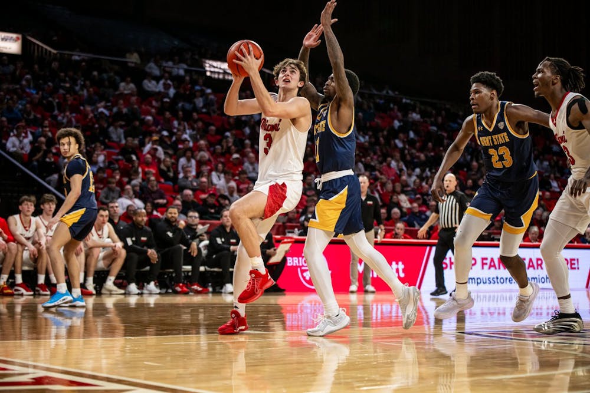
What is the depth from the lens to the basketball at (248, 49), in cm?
514.1
